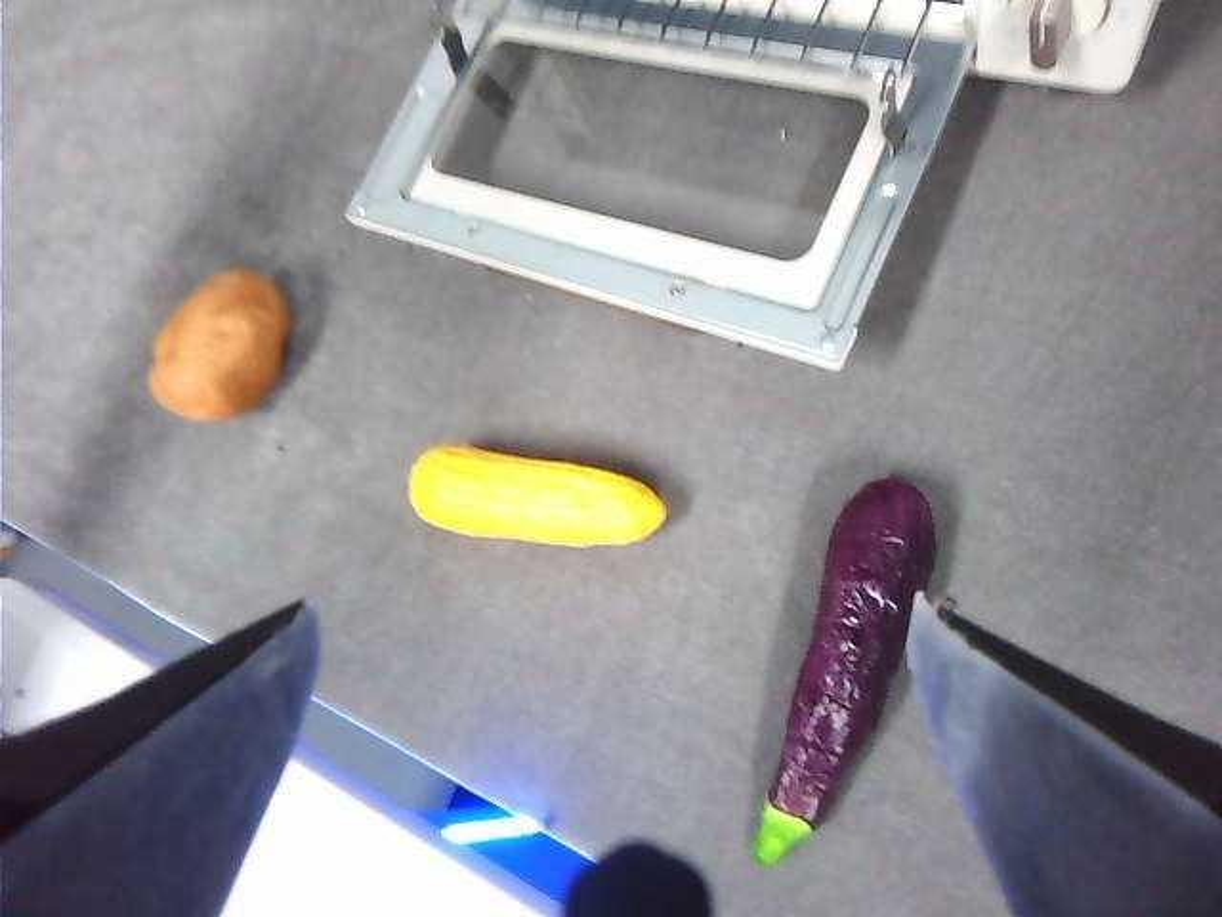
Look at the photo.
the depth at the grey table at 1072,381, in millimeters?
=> approximately 382 millimeters
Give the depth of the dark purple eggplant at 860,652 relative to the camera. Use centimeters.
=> approximately 35.4 centimeters
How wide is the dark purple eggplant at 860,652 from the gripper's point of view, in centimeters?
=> approximately 3.7 centimeters
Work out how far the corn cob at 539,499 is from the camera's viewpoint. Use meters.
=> approximately 0.411 meters
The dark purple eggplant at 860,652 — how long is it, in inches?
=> approximately 5.9 inches
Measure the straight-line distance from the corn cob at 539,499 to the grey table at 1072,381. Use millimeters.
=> approximately 246 millimeters
